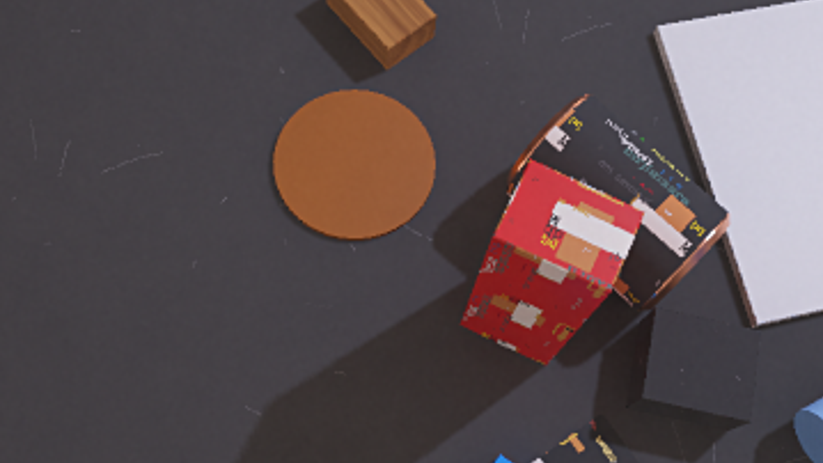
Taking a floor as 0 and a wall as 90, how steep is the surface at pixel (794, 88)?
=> 0 deg
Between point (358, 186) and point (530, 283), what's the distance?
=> 170 mm
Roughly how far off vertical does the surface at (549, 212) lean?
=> 90 deg
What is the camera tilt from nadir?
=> 20 deg
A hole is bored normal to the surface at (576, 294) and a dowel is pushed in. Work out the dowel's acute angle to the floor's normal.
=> 90 deg
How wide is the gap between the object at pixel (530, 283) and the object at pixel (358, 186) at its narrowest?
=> 54 mm
